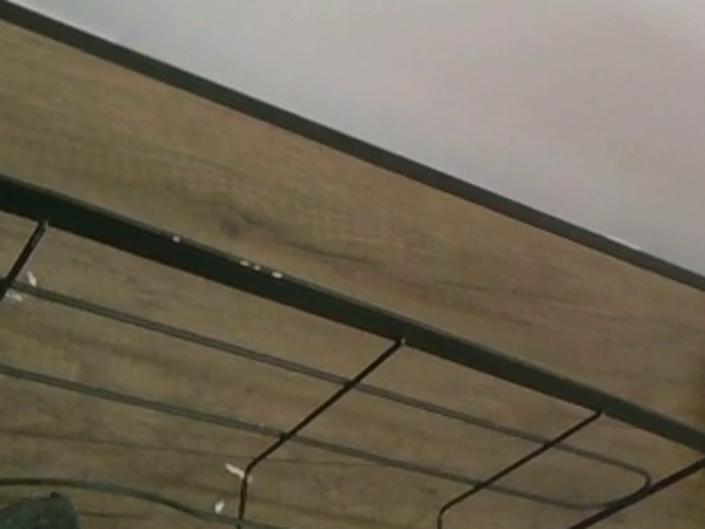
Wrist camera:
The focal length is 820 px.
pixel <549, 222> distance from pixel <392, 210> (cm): 19.9
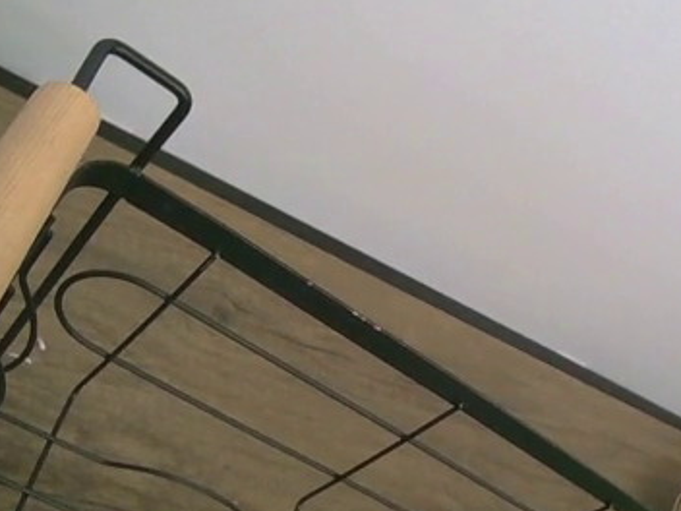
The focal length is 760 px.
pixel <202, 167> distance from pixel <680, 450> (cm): 61.4
